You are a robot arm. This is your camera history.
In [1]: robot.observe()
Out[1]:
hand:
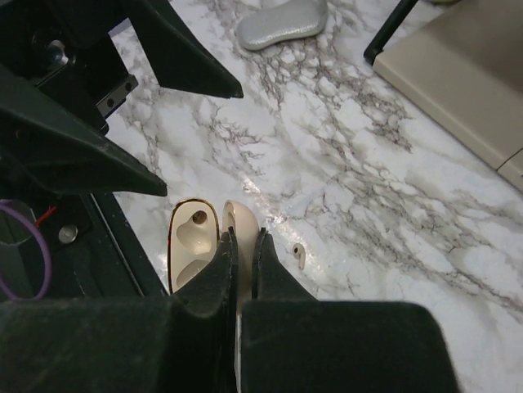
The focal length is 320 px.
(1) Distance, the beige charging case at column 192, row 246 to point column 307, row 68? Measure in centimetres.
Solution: 45.8 centimeters.
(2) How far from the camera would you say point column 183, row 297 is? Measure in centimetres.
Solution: 7.8 centimeters.
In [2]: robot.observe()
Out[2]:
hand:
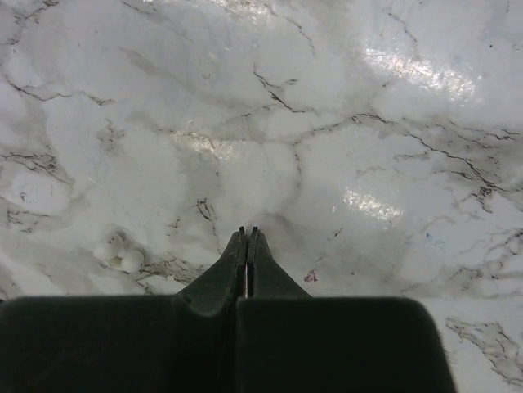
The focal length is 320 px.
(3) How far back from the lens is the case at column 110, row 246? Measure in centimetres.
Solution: 17.4 centimeters.
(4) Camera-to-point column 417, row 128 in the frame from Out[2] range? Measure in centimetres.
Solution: 14.4 centimeters.
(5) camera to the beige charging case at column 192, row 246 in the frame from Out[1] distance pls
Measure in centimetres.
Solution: 14.8 centimeters.
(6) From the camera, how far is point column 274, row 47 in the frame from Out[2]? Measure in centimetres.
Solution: 14.0 centimeters.
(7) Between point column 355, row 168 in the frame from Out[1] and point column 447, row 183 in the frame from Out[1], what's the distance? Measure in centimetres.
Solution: 11.9 centimeters.
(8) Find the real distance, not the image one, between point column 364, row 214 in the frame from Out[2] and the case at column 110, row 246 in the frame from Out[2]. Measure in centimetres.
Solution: 13.6 centimeters.
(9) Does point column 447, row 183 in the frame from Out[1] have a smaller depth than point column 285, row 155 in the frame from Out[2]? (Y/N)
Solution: N.
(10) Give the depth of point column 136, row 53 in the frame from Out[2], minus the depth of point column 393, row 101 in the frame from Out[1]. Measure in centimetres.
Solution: -32.9 centimeters.
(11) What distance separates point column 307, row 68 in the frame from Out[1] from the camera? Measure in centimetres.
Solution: 52.6 centimeters.
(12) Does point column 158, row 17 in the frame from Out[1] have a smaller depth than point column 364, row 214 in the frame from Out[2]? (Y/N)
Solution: N.
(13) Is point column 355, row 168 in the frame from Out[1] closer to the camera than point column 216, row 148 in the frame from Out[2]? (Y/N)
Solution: N.
